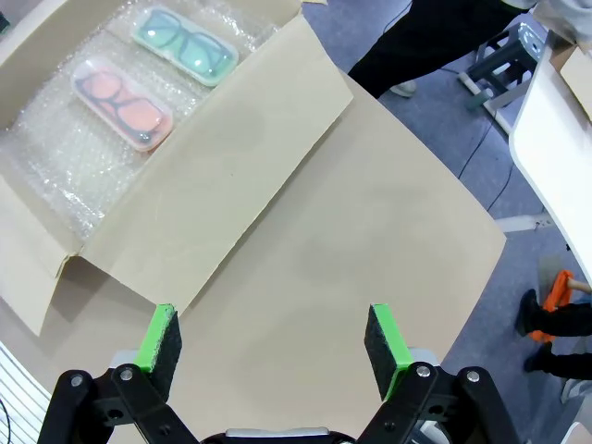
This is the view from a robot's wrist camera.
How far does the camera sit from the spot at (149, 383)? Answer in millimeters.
About 87 mm.

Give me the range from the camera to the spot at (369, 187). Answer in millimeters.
About 432 mm.

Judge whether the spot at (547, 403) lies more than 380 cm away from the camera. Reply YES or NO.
NO.

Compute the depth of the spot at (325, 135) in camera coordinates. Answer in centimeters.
About 42.4 cm.

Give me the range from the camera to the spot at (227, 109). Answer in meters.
About 0.307 m.

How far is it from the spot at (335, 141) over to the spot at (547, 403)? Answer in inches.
About 92.4 in.

